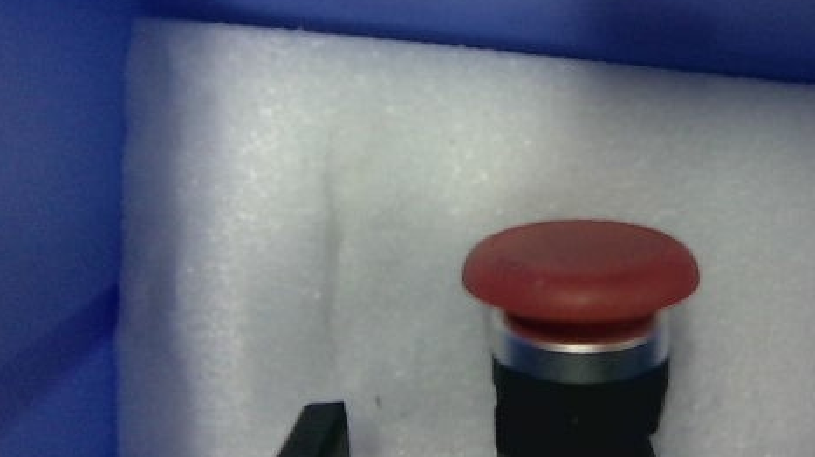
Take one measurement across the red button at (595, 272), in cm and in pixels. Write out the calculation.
Physical size ≈ 4.0 cm
Edges: (465, 272), (695, 272)
Size in the image = 695 − 465 = 230 px
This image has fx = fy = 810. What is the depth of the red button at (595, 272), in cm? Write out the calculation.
Distance from the camera = focal length × physical size / size in the image = 810 × 4.0 / 230 = 14.1 cm
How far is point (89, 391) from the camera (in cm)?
14.6
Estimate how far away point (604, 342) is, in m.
0.130
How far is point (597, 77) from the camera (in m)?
0.153
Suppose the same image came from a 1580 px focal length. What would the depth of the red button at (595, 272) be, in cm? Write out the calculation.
Distance from the camera = focal length × physical size / size in the image = 1580 × 4.0 / 230 = 27.5 cm
